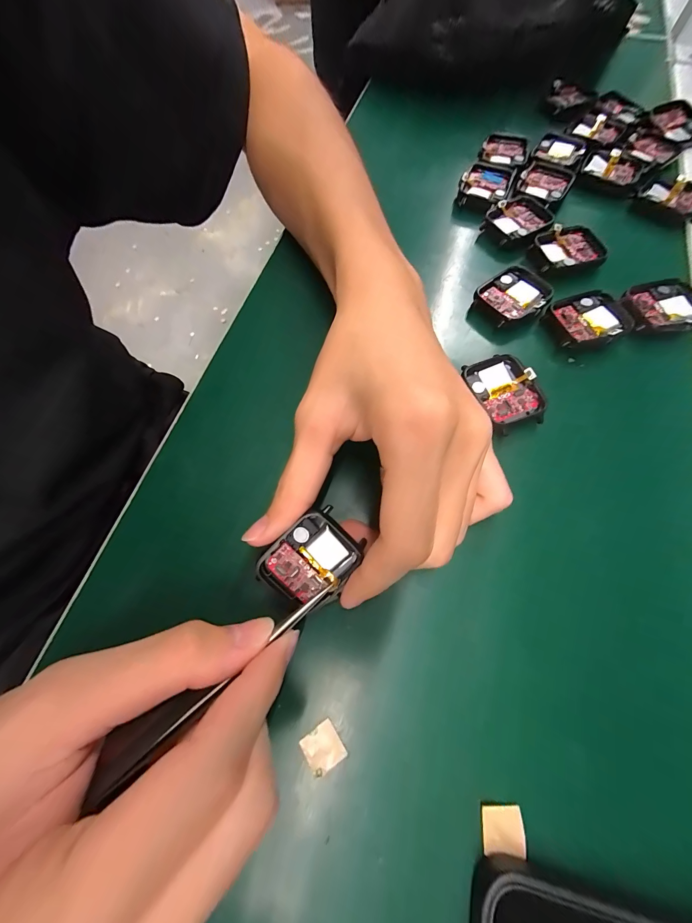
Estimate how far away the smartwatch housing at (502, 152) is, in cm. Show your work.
Opposite edges: (481, 147), (527, 154)
Actual size: about 3.9 cm
Size in pixels = sqrt((527 - 481)^2 + (154 - 147)^2) = 47 px
Focal length: about 300 px
Depth = focal length * actual size / size in pixels = 300 * 3.9 / 47 = 24.9 cm
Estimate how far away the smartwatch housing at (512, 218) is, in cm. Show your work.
Opposite edges: (492, 240), (540, 203)
Actual size: about 4.5 cm
Size in pixels = sqrt((540 - 492)^2 + (240 - 203)^2) = 61 px
Depth = focal length * actual size / size in pixels = 300 * 4.5 / 61 = 22.1 cm
